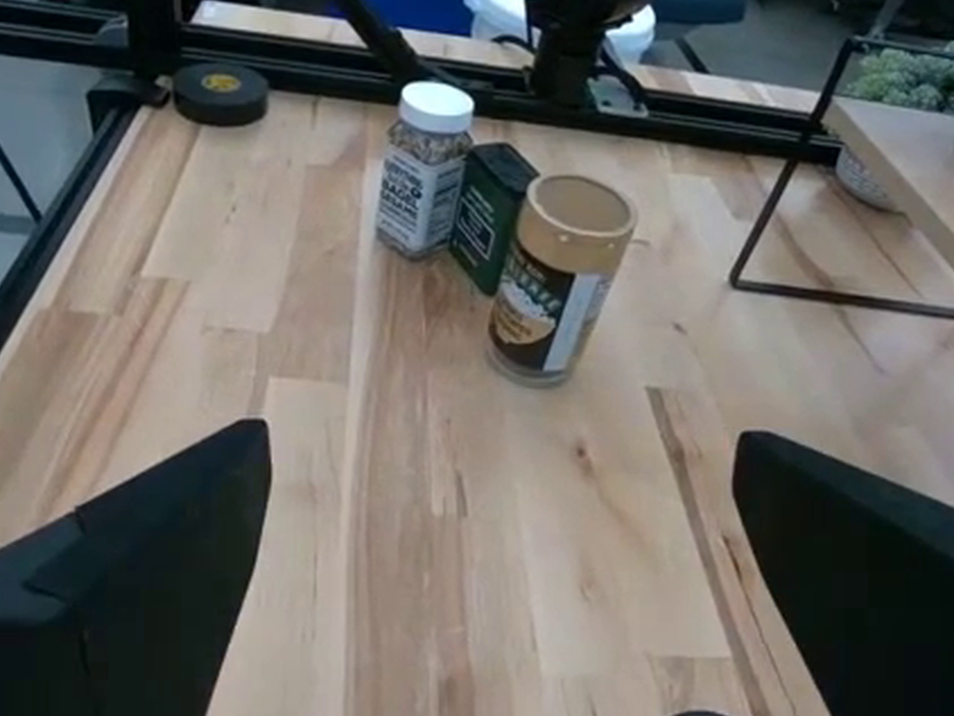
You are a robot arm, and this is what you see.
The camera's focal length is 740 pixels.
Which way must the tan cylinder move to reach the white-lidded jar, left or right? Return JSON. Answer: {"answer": "left"}
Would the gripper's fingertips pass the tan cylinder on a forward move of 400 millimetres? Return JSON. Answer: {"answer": true}
